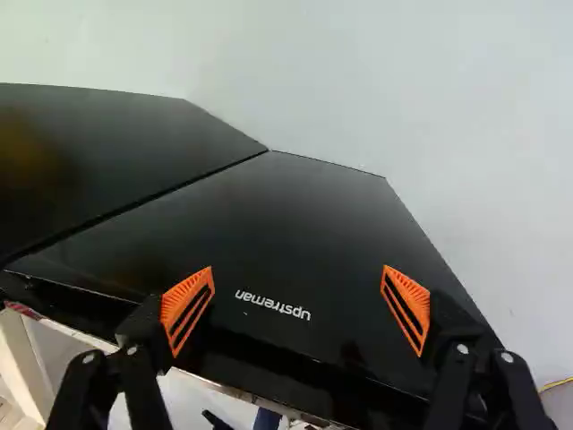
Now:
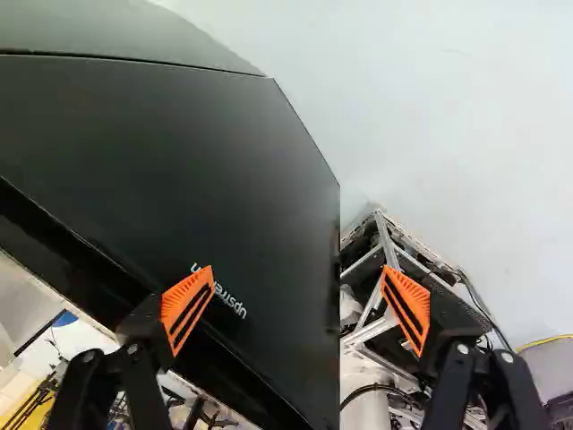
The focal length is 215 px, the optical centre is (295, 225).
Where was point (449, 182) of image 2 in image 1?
[440, 230]
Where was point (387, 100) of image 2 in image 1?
[374, 164]
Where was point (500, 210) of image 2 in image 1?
[494, 255]
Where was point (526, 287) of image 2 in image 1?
[533, 327]
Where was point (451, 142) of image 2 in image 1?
[437, 196]
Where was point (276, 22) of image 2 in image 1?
[276, 107]
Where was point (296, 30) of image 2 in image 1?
[293, 112]
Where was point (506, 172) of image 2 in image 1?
[493, 220]
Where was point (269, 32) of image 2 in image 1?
[270, 115]
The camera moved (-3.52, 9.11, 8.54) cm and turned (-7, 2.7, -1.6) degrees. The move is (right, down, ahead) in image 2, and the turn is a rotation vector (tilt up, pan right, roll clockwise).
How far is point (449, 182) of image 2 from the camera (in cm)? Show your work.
Match in image 1: (440, 230)
Lens distortion: small
Without the rotation = (440, 230) rotated by (7, -2.7, 1.6) degrees = (426, 208)
Parallax in y = 208 - 182 = 26 px
Pixels from centre = 208 - 225 = -17 px
Depth = (focal length * move down - pixels from centre * move ahead) / parallax = (215 * 9.11 - (-17) * 8.54) / 26 = (1958.65 - (-145.18)) / 26 = 2103.83 / 26 = 80.9 cm
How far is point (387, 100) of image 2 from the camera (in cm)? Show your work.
Match in image 1: (374, 164)
Lens distortion: small
Without the rotation = (374, 164) rotated by (7, -2.7, 1.6) degrees = (368, 138)
Parallax in y = 138 - 100 = 38 px
Pixels from centre = 138 - 225 = -87 px
Depth = (focal length * move down - pixels from centre * move ahead) / parallax = (215 * 9.11 - (-87) * 8.54) / 38 = (1958.65 - (-742.98)) / 38 = 2701.63 / 38 = 71.1 cm
